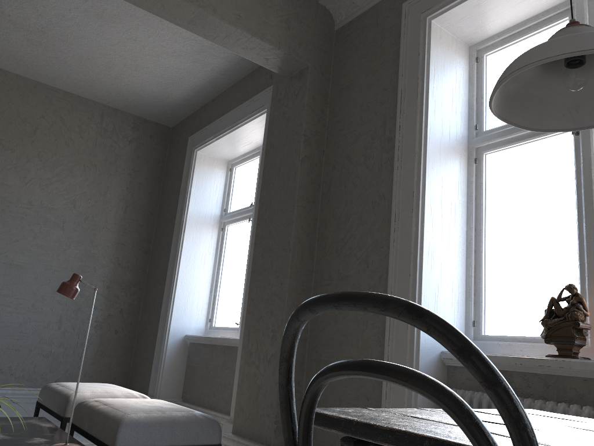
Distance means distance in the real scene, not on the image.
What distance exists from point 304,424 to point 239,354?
3160 millimetres

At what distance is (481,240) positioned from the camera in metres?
2.87

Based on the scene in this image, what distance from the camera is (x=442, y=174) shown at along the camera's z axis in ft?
9.35

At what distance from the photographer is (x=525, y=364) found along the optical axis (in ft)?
7.43

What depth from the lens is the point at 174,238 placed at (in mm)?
5258

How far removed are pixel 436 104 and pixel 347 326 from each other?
1.36 metres

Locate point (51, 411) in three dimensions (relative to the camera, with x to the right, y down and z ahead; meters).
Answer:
(-1.80, 1.27, 3.46)

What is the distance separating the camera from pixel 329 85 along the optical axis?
367cm

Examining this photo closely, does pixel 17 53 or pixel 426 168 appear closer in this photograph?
pixel 426 168

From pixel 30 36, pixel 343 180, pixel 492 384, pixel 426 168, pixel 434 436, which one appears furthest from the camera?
pixel 30 36

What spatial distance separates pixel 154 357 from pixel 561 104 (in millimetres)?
4563

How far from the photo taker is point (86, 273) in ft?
17.5

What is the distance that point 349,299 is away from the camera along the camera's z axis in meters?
0.61

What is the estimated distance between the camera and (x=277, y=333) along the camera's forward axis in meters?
3.17

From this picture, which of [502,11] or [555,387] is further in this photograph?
[502,11]

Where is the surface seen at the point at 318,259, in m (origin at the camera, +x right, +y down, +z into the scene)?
(-0.01, 0.24, 3.34)

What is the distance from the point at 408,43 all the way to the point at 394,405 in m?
2.04

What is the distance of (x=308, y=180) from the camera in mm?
3423

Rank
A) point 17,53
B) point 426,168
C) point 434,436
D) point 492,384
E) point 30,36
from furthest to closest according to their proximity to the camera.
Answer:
1. point 17,53
2. point 30,36
3. point 426,168
4. point 434,436
5. point 492,384

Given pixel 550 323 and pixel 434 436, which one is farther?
pixel 550 323

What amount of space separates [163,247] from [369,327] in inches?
131

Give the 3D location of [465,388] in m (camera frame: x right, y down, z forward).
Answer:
(0.72, 0.82, 2.54)

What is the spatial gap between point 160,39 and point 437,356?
11.3 ft
